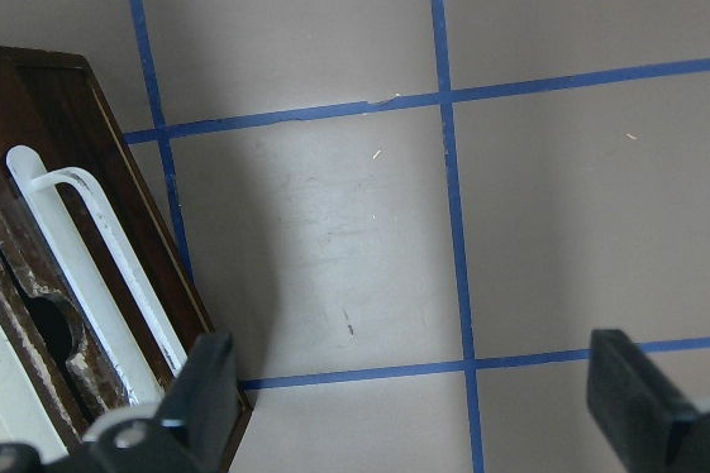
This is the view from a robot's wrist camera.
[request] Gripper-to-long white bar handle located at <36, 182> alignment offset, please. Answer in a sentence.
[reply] You'd go 20.5 cm left and 1.1 cm up.
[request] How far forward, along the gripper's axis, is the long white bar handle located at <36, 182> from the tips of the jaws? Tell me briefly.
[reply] 18.0 cm forward.
